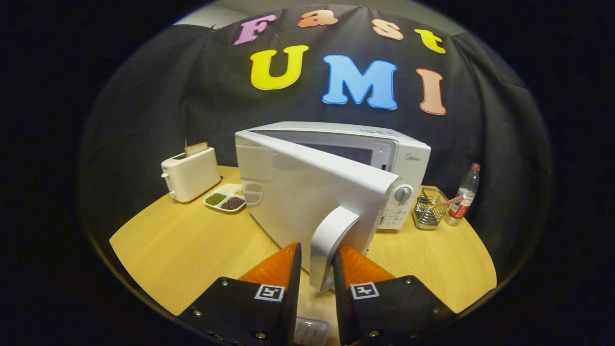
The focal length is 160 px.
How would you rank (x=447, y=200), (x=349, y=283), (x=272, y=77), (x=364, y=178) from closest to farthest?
(x=349, y=283)
(x=364, y=178)
(x=447, y=200)
(x=272, y=77)

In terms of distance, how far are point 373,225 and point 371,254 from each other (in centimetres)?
21.8

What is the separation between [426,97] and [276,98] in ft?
2.311

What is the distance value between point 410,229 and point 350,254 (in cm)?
30.9

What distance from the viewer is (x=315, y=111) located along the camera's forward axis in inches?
26.71

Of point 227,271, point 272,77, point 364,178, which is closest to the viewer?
point 364,178

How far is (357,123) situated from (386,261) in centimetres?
61.9

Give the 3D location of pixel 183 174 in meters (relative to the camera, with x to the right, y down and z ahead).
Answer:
(-0.395, 0.001, 0.406)

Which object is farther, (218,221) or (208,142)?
(208,142)

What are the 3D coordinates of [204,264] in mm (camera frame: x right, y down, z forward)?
(-214, 209, 230)

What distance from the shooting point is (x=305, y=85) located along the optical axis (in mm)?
638

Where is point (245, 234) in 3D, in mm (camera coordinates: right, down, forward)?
(-145, 160, 333)

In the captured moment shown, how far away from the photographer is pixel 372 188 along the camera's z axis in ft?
0.339

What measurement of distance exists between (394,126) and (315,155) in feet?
2.116

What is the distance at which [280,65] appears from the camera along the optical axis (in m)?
0.615

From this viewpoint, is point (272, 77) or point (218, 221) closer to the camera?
point (218, 221)

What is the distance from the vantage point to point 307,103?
669 millimetres

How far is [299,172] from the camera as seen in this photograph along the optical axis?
0.159 meters

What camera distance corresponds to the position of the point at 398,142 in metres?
0.244

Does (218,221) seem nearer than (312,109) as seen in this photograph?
Yes

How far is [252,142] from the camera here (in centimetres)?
23.6

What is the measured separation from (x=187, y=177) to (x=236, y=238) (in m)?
0.296

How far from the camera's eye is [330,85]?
0.620 meters
